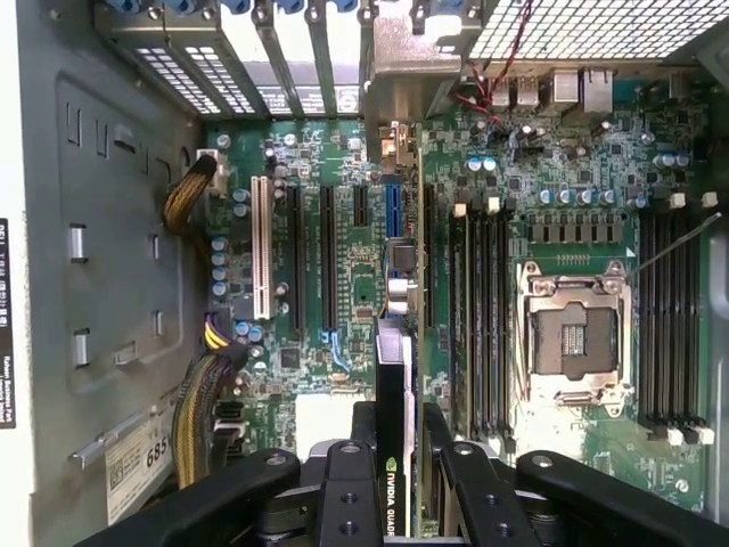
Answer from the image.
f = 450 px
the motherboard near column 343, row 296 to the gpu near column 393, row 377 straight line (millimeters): 141
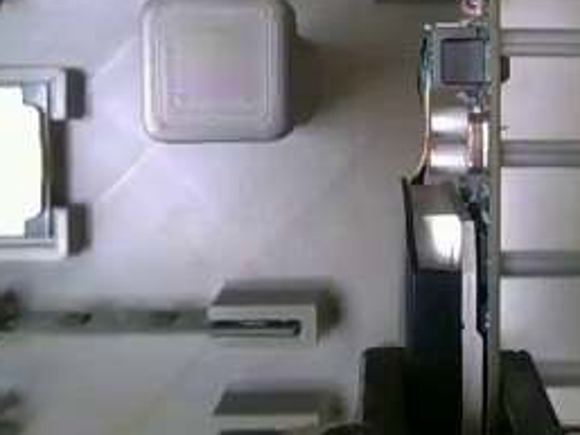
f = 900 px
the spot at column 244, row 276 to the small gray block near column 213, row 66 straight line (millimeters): 155
